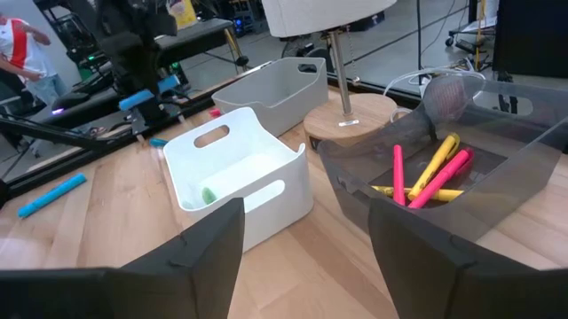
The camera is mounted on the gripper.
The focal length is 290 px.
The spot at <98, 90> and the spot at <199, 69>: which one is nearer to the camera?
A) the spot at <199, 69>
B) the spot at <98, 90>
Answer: B
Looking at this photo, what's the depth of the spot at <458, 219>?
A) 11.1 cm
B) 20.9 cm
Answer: B
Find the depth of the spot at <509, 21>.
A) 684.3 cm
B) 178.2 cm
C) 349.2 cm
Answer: B
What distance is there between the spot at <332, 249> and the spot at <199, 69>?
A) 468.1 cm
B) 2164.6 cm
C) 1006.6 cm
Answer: A
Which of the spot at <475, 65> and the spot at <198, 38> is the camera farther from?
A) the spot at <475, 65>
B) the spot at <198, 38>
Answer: A
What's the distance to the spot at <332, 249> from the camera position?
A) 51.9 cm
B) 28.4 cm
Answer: B
